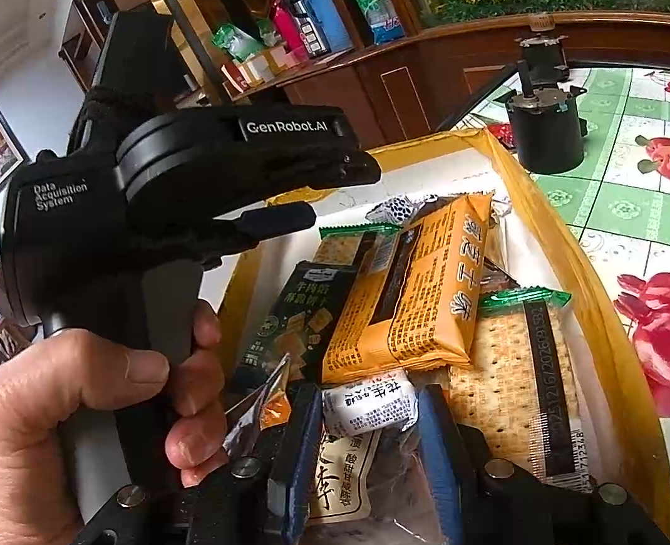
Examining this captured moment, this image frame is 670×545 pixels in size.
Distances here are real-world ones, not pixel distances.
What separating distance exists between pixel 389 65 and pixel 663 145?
3.877 ft

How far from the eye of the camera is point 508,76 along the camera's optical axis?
1.433 ft

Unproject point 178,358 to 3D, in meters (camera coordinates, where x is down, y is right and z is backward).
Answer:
(0.028, -0.052, -0.117)

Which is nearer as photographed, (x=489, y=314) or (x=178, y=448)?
(x=178, y=448)

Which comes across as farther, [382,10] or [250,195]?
[382,10]

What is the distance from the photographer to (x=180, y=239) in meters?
0.117

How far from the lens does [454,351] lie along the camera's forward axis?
5.01 inches

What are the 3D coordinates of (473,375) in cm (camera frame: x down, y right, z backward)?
(3.7, 5.0, -12.9)

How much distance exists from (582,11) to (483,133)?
1.004m

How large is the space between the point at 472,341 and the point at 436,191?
6.96 inches

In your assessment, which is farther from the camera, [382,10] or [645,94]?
[382,10]

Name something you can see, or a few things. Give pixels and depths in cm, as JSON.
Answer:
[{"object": "yellow-edged box", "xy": [569, 267], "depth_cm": 14.6}, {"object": "orange cracker pack", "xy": [411, 288], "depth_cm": 15.7}, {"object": "small white candy", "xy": [371, 404], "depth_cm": 11.5}]

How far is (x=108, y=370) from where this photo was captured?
87 millimetres

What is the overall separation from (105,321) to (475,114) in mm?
395

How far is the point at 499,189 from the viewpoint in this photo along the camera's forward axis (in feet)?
0.790

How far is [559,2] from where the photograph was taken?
2.540ft

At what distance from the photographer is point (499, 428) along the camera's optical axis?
0.109 meters

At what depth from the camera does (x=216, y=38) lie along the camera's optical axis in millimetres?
1587
